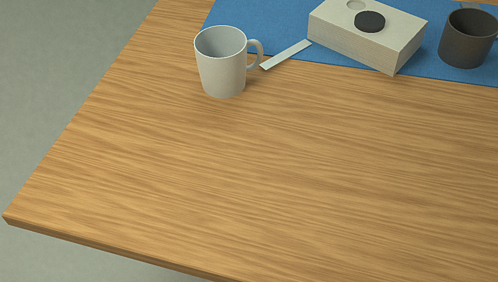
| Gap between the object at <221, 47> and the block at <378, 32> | 12.4cm |
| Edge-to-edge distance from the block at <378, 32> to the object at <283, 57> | 0.8cm |
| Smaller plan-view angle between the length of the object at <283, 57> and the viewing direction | 52° |
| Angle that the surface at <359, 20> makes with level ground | 1° |
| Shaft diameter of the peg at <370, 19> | 5.1cm |
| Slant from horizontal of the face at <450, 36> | 90° |
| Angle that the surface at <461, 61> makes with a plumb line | 3° |
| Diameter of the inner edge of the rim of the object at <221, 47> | 7.9cm |
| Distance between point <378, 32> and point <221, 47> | 26.2cm |
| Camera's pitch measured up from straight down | 41° |
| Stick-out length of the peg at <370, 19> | 0.9cm |
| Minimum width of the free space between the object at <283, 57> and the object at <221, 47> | 2.1cm |
